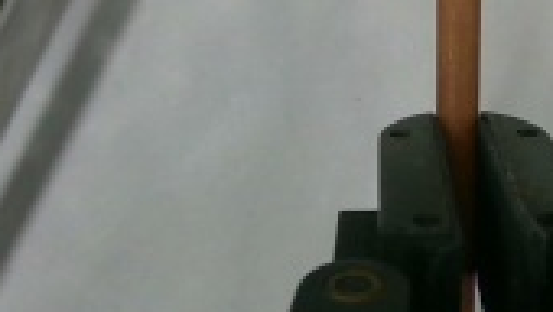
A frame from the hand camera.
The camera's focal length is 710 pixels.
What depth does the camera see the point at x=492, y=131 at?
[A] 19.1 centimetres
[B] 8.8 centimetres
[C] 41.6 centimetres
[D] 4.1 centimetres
B

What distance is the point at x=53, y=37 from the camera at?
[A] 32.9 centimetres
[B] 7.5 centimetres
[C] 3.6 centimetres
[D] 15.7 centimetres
D

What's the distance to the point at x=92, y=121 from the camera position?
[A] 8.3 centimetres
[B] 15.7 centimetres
B

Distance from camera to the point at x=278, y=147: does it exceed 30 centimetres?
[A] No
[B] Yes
A

